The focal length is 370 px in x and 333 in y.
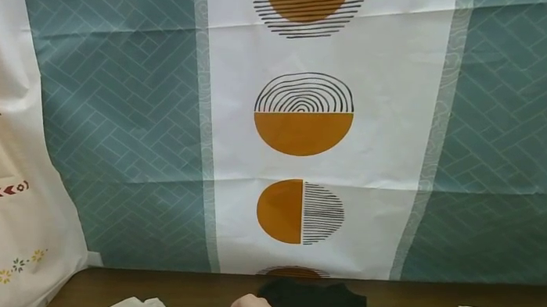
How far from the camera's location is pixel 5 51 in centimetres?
51.0

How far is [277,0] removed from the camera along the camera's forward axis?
575mm

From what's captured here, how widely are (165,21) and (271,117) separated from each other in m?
0.231

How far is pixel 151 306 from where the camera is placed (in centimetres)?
60.5

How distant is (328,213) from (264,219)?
0.366 feet

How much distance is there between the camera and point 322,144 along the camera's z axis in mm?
624

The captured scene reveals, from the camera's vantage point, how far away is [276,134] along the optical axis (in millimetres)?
630

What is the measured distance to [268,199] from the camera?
0.664 metres

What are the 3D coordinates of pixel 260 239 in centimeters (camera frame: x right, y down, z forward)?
(-2.4, 18.0, 68.9)

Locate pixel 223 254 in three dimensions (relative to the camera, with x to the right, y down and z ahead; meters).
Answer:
(-0.095, 0.219, 0.699)

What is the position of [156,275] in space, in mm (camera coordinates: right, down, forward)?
(-244, 287, 731)

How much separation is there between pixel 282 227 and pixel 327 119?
0.749 ft

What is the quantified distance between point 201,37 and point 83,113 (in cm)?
23.6

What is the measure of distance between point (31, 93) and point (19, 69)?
43mm

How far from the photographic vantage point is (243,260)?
0.709 meters

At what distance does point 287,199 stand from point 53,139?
425mm

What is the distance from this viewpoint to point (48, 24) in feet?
1.774

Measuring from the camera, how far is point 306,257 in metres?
0.712
